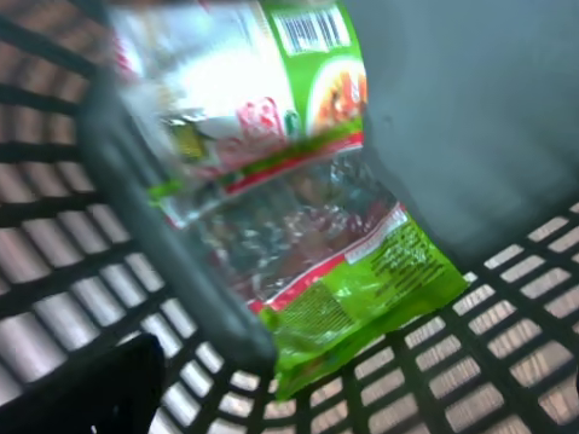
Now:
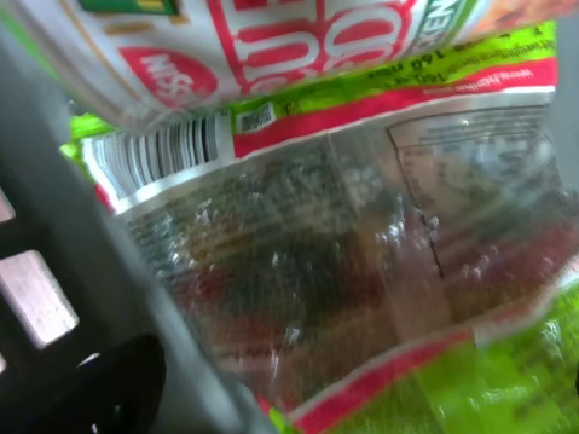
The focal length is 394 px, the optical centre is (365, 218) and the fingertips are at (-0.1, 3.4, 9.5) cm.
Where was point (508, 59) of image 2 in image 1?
[336, 137]
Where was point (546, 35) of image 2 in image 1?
[352, 123]
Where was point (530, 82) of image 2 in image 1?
[350, 145]
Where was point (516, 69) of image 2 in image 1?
[344, 140]
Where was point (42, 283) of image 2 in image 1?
[145, 268]
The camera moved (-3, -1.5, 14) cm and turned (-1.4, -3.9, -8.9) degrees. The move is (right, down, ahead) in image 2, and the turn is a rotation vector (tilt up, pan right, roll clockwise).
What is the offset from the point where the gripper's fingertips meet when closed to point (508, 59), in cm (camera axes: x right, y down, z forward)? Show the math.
Same point in image 1: (336, 137)
Lens distortion: small
With the camera's turn undone = (336, 137) rotated by (1.4, 3.9, 8.9) degrees = (376, 126)
Parallax in x = 376 − 508 = -132 px
Pixels from centre = 376 − 365 = 11 px
Depth = (focal length × move right − pixels from centre × move ahead) / parallax = (394 × (-3) − 11 × 14) / (-132) = (-1182 − 154) / (-132) = -1336 / (-132) = 10.1 cm
Right of the camera = (x − centre x) × depth / focal length = (508 − 365) × 10.1 / 394 = 3.7 cm
Down from the camera = (y − centre y) × depth / focal length = (59 − 218) × 10.1 / 394 = -4.1 cm
From the fingertips = (right, down, depth) − fingertips = (3.7, -4.1, 10.1) − (-0.1, 3.4, 9.5) = (3.8, -7.5, 0.6) cm
If I closed now, would that point be between the fingertips? no
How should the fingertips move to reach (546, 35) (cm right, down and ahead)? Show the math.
Same point in image 1: (352, 123)
Lens distortion: small
With the camera's turn undone = (352, 123) rotated by (1.4, 3.9, 8.9) degrees = (394, 114)
Parallax in x = 394 − 546 = -152 px
Pixels from centre = 394 − 365 = 29 px
Depth = (focal length × move right − pixels from centre × move ahead) / parallax = (394 × (-3) − 29 × 14) / (-152) = (-1182 − 406) / (-152) = -1588 / (-152) = 10.4 cm
Right of the camera = (x − centre x) × depth / focal length = (546 − 365) × 10.4 / 394 = 4.8 cm
Down from the camera = (y − centre y) × depth / focal length = (35 − 218) × 10.4 / 394 = -4.8 cm
From the fingertips = (right, down, depth) − fingertips = (4.8, -4.8, 10.4) − (-0.1, 3.4, 9.5) = (4.9, -8.2, 0.9) cm
If I closed now, would that point be between the fingertips? no
